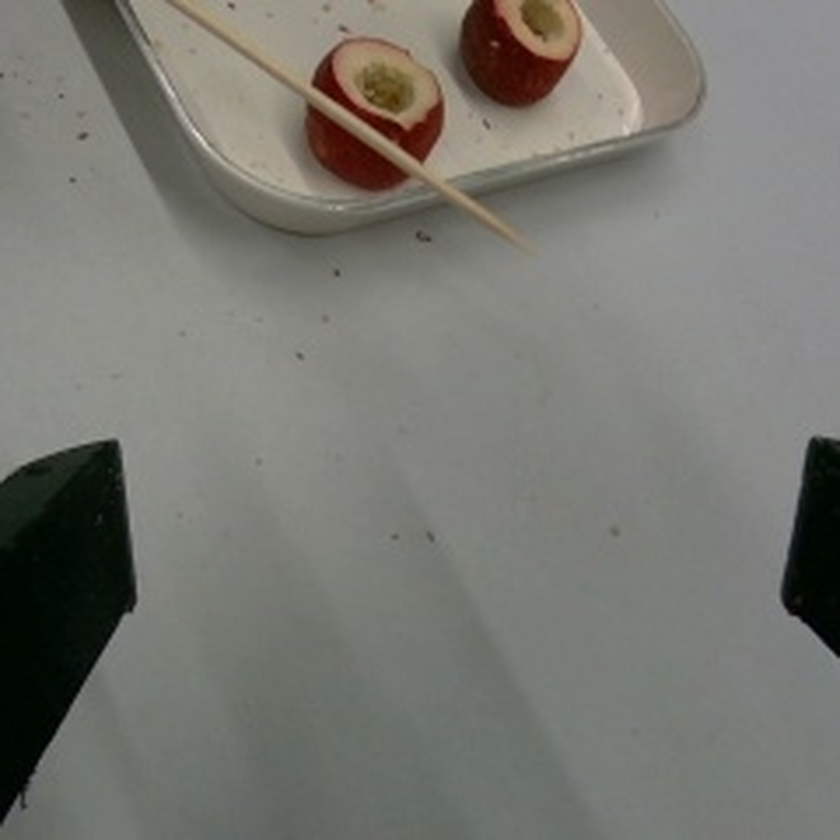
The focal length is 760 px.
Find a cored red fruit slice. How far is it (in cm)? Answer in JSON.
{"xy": [509, 71], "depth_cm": 19.0}
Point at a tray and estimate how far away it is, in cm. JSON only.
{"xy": [628, 96], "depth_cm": 22.0}
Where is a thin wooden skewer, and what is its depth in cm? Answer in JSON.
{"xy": [341, 113], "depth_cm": 15.8}
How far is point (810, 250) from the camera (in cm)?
22.5
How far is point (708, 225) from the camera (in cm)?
21.4
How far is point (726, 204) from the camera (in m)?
0.220
